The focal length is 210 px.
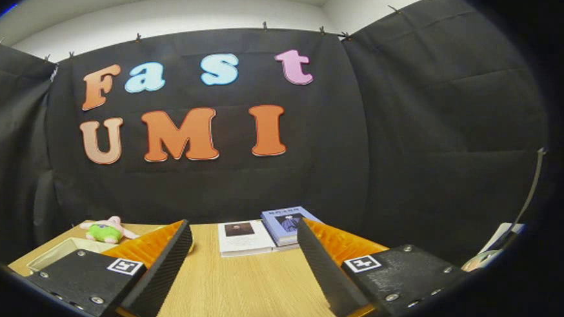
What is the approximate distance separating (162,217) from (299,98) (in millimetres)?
998

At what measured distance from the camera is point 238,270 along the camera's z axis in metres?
0.509

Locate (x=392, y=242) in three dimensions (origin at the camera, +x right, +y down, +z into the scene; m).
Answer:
(0.641, 0.533, 0.982)

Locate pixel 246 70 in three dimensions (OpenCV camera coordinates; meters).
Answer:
(-0.169, -0.527, 1.007)

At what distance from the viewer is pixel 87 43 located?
3.331 feet

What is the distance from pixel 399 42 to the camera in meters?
0.874

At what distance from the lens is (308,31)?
111.8cm

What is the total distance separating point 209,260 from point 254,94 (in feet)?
2.865

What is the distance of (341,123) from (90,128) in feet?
4.549

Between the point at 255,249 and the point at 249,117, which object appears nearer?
the point at 255,249

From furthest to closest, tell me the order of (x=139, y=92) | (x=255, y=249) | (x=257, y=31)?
(x=257, y=31) > (x=139, y=92) > (x=255, y=249)

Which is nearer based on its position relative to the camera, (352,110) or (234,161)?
(234,161)

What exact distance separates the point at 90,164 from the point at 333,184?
1.327 m

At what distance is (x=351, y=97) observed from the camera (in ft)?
3.793

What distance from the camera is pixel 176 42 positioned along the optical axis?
2.941ft

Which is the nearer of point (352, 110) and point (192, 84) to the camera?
point (192, 84)

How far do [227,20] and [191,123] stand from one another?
137.9 cm

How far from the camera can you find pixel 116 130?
816 mm

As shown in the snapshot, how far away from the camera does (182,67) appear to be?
0.911 metres

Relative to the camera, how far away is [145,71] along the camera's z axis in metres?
0.852

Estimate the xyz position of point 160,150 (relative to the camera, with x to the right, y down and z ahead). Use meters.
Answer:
(-0.574, -0.039, 0.885)

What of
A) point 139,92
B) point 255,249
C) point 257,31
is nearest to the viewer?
point 255,249

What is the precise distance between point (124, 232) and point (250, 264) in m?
0.518
